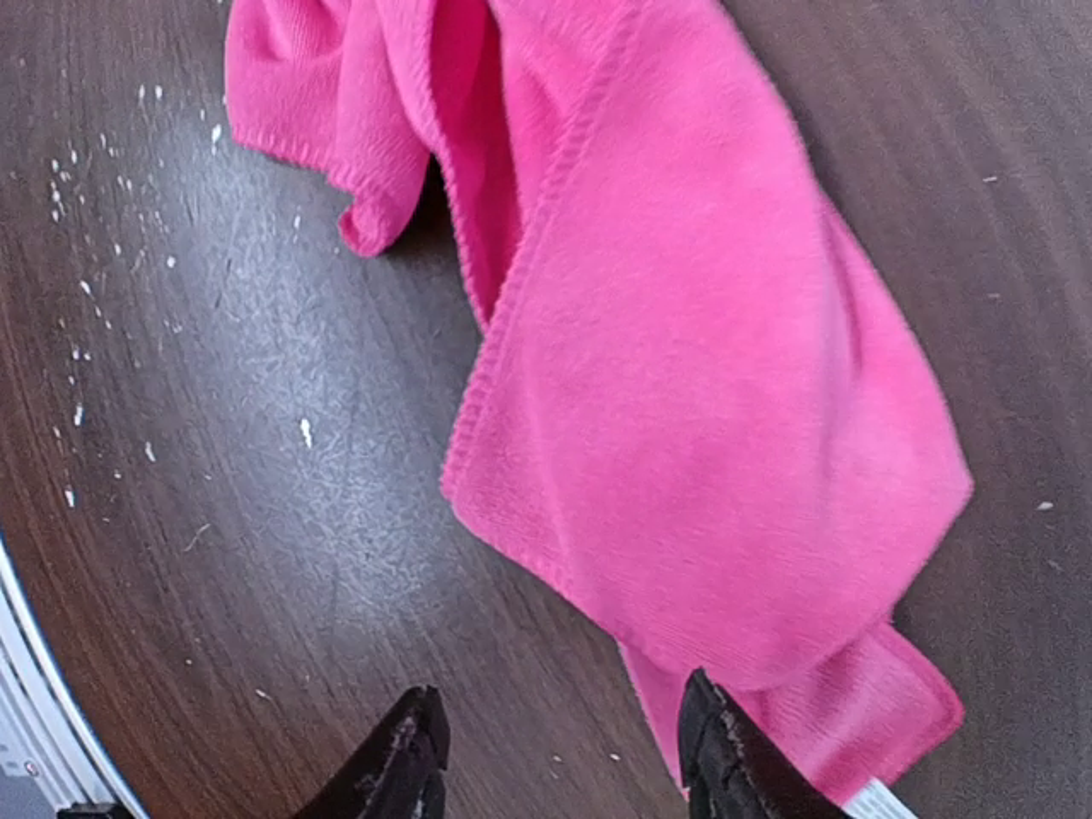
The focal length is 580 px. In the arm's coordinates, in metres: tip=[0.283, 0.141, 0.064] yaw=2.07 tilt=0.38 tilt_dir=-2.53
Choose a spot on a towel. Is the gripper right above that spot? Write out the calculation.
Towel: at (703, 435)
Where the gripper would land: (572, 599)
Gap right in the picture: about 0.030 m
Gap up in the picture: about 0.046 m
Picture right, in the arm's axes = (cos(yaw), sin(yaw)) = (cos(2.07), sin(2.07)) = (-0.479, 0.878)
Picture up, in the arm's axes = (-sin(yaw), cos(yaw)) = (-0.878, -0.479)
Move = gap right * picture right + gap up * picture up = 0.030 * (-0.479, 0.878) + 0.046 * (-0.878, -0.479) = (-0.055, 0.004) m
Goal = tip + move = (0.283, 0.141) + (-0.055, 0.004) = (0.228, 0.145) m
Distance to move = sqrt((-0.055)^2 + 0.004^2) = 0.055 m
Lined up (within 0.02 m)? 0.055 >= 0.02, so no
